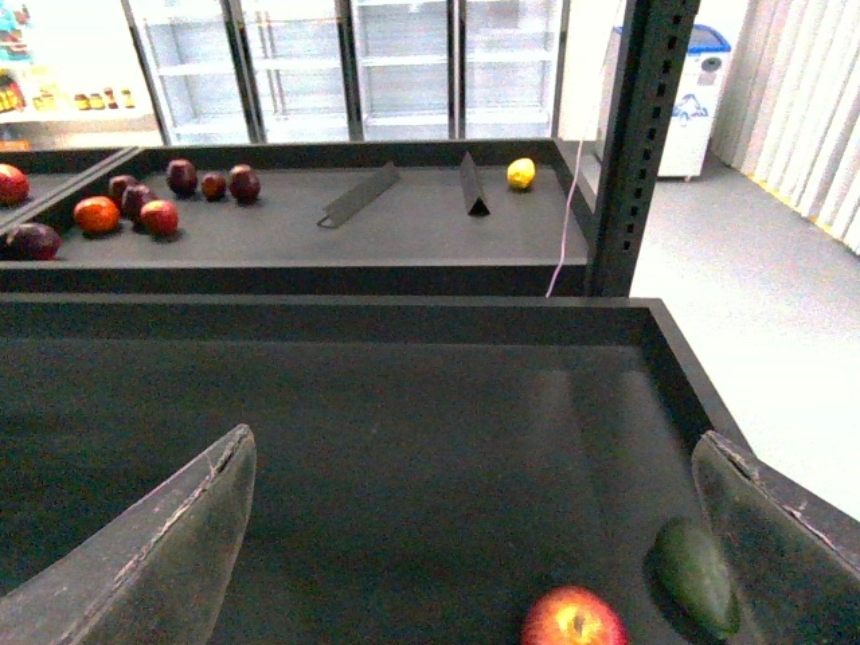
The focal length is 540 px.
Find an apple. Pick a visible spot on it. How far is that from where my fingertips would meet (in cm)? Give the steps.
Where the fingertips would meet: pixel (472, 449), depth ≈ 10.0 cm
Apple: pixel (574, 622), depth ≈ 40.5 cm
Ahead = object depth - fingertip depth = 40.5 - 10.0 = 30.5 cm
Right of the fingertips ≈ 10.2 cm
Down from the fingertips ≈ 20.2 cm
Total distance = √(ahead² + right² + down²) = √(30.5² + 10.2² + 20.2²) = 38.0 cm
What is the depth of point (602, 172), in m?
0.727
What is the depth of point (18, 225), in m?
1.105
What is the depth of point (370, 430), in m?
0.656
